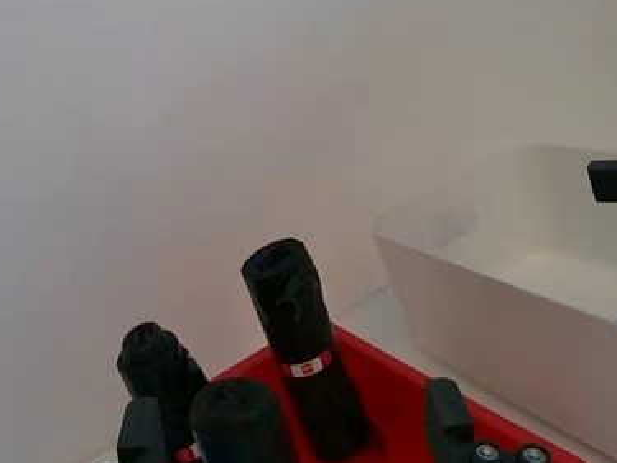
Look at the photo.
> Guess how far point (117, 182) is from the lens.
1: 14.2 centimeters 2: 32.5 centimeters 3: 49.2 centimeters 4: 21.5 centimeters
3: 49.2 centimeters
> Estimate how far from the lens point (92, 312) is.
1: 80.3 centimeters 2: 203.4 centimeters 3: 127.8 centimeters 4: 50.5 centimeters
4: 50.5 centimeters
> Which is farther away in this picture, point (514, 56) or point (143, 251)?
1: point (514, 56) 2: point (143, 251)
1: point (514, 56)
